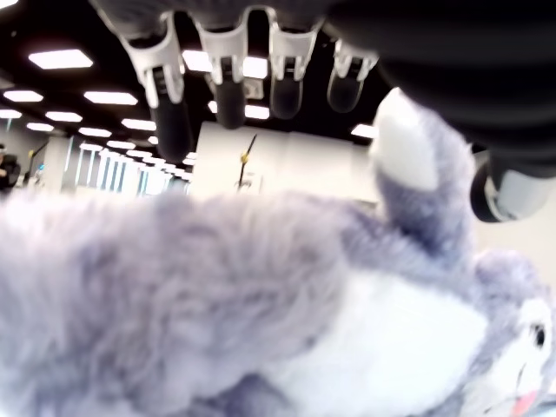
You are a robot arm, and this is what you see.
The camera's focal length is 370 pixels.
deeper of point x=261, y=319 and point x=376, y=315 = point x=376, y=315
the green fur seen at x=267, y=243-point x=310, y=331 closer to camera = Green fur not found.
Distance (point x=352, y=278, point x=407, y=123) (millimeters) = 58
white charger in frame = No.
